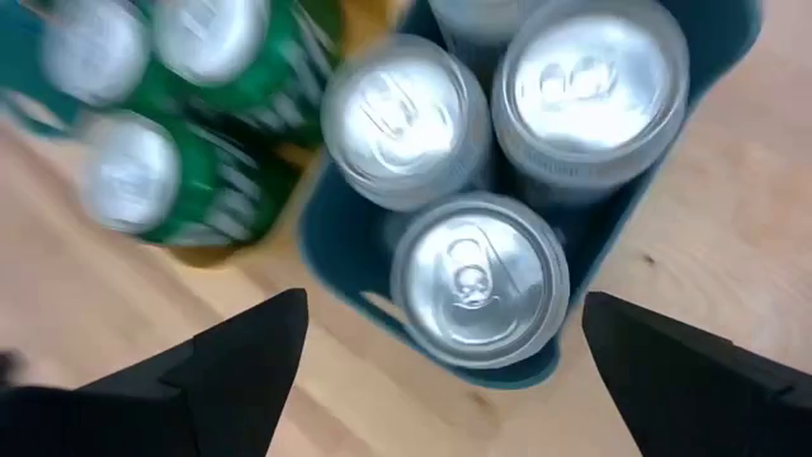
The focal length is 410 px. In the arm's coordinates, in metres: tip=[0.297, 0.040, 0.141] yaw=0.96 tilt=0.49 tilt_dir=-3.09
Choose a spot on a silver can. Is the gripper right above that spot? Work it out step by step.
Silver can: at (481, 279)
Spot straight below the gripper: (466, 288)
Gap right in the picture ≈ 0.004 m
Gap up in the picture ≈ 0.003 m
Picture right, in the arm's axes = (cos(yaw), sin(yaw)) = (cos(0.96), sin(0.96)) = (0.574, 0.819)
Picture up, in the arm's axes = (-sin(yaw), cos(yaw)) = (-0.819, 0.574)
Move = gap right * picture right + gap up * picture up = 0.004 * (0.574, 0.819) + 0.003 * (-0.819, 0.574) = (0.000, 0.005) m
Target = tip + move = (0.297, 0.040) + (0.000, 0.005) = (0.297, 0.045) m
Distance to move = sqrt(0.000^2 + 0.005^2) = 0.005 m
Lined up (within 0.02 m)? 0.005 < 0.02, so yes
